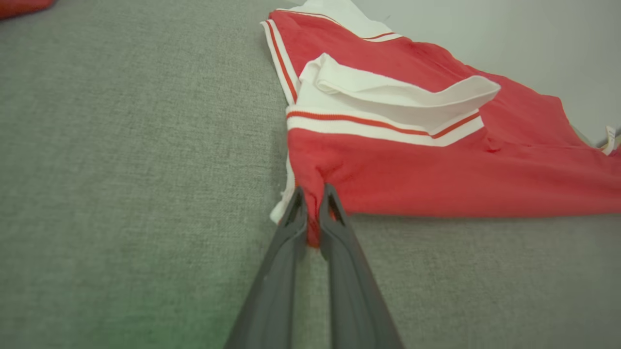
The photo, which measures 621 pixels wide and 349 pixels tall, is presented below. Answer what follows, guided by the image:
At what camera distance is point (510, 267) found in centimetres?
14.3

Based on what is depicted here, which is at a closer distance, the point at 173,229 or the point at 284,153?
the point at 173,229

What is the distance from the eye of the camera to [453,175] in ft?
0.511

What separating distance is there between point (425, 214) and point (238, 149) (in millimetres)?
113

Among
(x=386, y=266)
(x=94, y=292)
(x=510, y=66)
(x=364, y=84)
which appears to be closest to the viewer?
(x=94, y=292)

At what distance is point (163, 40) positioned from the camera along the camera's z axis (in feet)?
0.477

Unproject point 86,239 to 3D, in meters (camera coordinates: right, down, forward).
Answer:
(-0.082, 0.020, 0.081)

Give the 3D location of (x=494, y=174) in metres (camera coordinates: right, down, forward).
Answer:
(0.137, -0.008, 0.171)

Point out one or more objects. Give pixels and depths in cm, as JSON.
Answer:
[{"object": "folded white sleeve", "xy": [397, 92], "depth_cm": 15.7}]

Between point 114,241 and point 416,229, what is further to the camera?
point 416,229

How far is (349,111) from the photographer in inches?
5.71

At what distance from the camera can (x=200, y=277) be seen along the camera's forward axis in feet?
0.289

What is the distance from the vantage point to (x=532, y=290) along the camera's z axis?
141 millimetres

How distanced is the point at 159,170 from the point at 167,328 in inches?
2.48

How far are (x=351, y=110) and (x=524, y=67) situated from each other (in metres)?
0.784

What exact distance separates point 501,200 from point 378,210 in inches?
4.12

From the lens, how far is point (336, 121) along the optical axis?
0.443 ft

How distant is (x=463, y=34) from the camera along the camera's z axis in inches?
21.22
